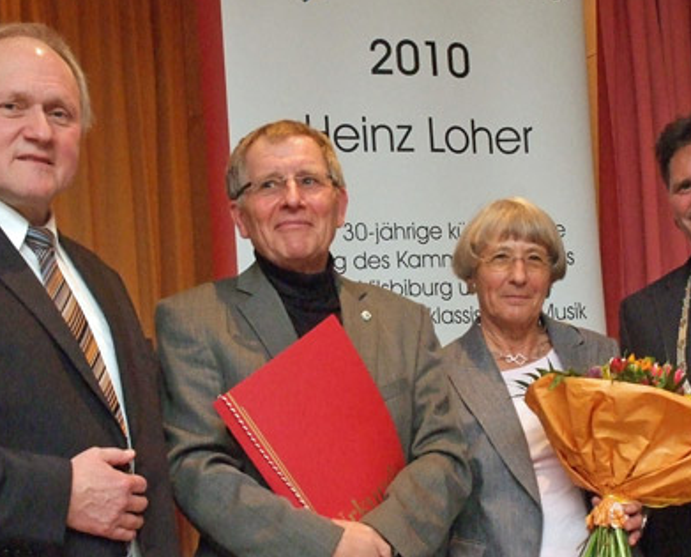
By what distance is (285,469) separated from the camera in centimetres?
214

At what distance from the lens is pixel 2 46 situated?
1959mm

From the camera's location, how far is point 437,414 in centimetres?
234

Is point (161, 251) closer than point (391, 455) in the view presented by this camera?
No

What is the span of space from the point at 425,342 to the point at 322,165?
39 cm

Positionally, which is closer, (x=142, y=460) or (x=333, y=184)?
(x=142, y=460)

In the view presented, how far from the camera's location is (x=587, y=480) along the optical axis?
7.79ft

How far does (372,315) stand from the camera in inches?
92.9

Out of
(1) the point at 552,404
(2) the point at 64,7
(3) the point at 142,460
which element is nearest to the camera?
(3) the point at 142,460

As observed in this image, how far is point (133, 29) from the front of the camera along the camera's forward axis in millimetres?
7222

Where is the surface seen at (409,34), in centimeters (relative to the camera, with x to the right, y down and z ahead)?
(19, -74, 387)

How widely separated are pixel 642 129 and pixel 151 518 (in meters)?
2.92

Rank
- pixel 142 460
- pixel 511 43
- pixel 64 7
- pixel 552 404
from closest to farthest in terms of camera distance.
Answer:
pixel 142 460, pixel 552 404, pixel 511 43, pixel 64 7

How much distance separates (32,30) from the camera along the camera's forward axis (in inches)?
79.2

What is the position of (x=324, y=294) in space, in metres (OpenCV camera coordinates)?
(-0.04, 0.03, 2.36)

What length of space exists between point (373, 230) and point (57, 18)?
12.6ft

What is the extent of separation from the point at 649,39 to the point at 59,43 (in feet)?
9.35

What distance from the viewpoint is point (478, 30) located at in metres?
3.97

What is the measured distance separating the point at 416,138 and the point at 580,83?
64 cm

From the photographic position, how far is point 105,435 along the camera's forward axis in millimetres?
1874

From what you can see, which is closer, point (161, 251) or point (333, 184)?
point (333, 184)

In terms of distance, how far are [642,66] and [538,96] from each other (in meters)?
0.58

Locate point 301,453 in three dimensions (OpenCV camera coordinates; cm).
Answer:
(-8, 30, 216)
